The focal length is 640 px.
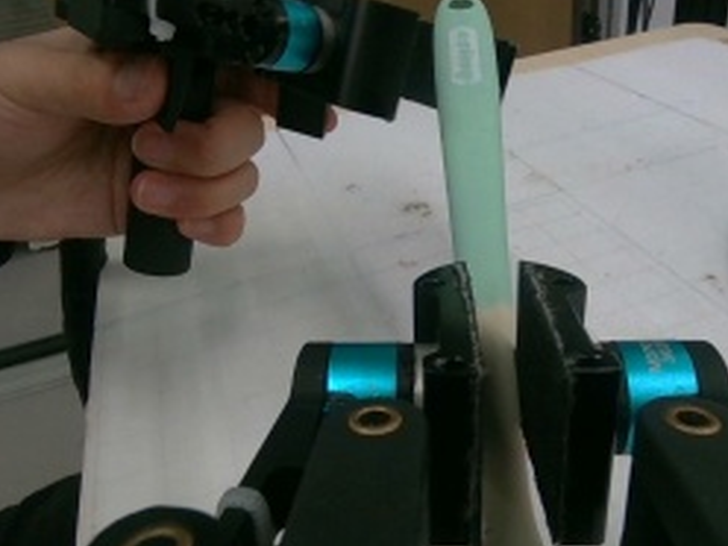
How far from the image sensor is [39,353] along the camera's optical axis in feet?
4.836

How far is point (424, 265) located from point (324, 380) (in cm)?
22.5

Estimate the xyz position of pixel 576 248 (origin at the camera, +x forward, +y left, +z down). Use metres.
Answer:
(0.297, -0.102, -0.012)

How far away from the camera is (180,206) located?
9.86 inches

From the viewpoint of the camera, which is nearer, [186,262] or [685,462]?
[685,462]

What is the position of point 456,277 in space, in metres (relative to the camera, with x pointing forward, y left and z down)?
(0.098, -0.015, 0.001)

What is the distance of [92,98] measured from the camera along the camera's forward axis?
214 mm

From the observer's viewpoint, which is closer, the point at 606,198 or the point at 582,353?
the point at 582,353

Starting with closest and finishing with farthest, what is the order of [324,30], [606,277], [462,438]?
[462,438] → [324,30] → [606,277]

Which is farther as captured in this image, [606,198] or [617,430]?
[606,198]

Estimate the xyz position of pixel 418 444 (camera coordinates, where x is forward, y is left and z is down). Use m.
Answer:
(0.063, -0.006, 0.017)

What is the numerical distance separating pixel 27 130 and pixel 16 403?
4.308 ft

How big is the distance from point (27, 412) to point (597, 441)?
146.8cm

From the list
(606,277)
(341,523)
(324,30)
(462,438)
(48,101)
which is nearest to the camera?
(341,523)

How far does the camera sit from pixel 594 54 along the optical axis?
1.979ft

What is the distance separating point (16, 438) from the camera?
1.280 m

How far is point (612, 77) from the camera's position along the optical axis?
487 mm

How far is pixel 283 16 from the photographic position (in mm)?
146

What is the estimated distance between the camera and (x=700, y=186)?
32.8 centimetres

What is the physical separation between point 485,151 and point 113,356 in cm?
21.2

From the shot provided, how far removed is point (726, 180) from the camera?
1.081 ft

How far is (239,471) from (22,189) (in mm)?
146

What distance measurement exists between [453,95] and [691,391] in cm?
9.2
